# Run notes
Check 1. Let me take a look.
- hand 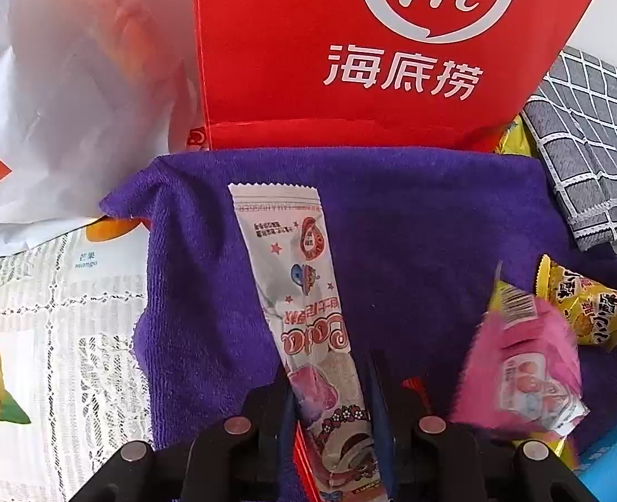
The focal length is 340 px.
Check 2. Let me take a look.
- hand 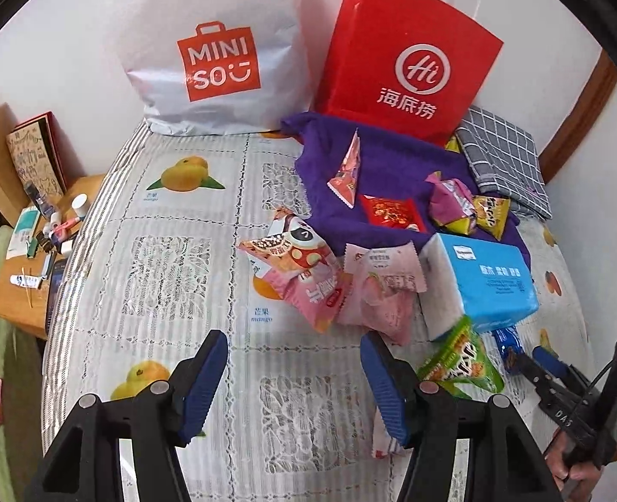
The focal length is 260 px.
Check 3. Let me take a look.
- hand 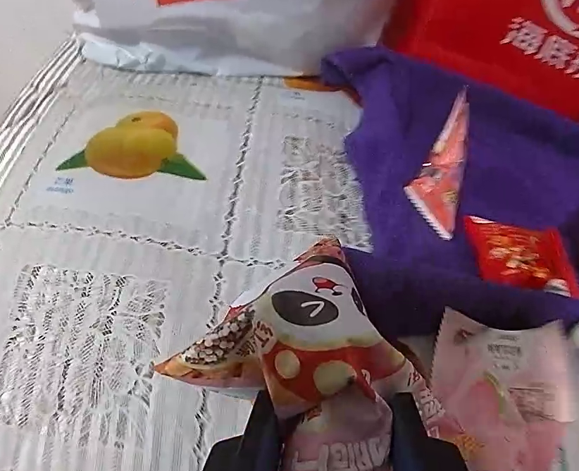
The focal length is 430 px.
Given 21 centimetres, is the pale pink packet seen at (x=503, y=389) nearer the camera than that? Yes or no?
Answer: yes
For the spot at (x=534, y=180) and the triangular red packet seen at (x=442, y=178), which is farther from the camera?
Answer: the spot at (x=534, y=180)
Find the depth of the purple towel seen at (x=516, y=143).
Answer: 32.6 centimetres
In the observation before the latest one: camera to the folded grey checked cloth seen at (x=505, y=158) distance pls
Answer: 42.8 centimetres
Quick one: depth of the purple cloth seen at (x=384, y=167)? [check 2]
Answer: 35.9 centimetres
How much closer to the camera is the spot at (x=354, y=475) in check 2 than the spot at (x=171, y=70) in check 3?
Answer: 16.4 centimetres
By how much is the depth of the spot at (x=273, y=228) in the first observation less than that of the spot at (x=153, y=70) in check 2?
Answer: 13.0 centimetres
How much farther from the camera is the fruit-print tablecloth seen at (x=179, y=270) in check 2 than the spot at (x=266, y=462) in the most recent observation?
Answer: 12.4 centimetres
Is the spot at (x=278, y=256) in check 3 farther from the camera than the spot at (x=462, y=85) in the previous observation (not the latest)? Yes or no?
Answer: no
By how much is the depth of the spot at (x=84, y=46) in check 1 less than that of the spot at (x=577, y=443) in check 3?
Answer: 5.4 centimetres
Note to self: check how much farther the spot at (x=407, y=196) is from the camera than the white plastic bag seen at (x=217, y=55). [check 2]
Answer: 10.0 centimetres
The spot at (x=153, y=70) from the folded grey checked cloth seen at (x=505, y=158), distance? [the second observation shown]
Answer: 64.6 centimetres
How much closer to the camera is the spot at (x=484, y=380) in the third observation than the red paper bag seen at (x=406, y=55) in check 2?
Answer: 10.5 centimetres
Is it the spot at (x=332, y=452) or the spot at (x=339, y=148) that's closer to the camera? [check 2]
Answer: the spot at (x=332, y=452)
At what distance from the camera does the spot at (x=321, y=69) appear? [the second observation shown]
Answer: 37.6 centimetres
